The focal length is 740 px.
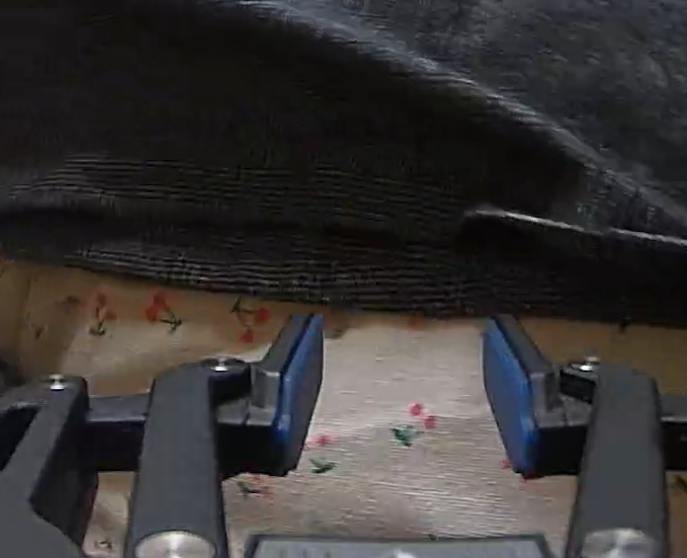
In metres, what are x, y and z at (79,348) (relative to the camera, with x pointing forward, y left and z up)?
(0.299, 0.109, -0.031)

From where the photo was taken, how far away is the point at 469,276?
23.0 cm

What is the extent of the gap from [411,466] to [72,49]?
0.723ft

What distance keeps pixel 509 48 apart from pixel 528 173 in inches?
1.93

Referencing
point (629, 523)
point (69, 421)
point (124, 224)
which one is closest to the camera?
point (629, 523)

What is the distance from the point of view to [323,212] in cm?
25.2

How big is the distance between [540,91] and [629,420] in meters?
0.18

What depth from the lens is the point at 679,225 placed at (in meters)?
0.20

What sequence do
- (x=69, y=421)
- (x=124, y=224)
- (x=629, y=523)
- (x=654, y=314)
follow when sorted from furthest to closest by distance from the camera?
(x=124, y=224)
(x=654, y=314)
(x=69, y=421)
(x=629, y=523)

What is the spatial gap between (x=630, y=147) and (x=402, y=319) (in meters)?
0.09

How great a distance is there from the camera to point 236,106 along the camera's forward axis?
0.27m

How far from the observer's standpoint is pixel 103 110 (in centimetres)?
29.5

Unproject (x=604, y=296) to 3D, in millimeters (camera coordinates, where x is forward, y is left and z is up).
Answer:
(211, -75, -6)

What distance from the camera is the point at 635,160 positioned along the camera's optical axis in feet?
0.71

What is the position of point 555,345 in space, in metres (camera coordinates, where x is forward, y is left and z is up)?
(0.212, -0.061, -0.020)

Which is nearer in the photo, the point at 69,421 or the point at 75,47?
the point at 69,421

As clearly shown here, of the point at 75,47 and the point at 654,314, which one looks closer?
the point at 654,314

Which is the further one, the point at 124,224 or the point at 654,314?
the point at 124,224

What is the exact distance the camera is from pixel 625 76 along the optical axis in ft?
0.74

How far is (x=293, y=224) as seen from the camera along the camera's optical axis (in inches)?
10.12

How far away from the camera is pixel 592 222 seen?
0.711ft

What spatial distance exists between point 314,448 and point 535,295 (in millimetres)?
83
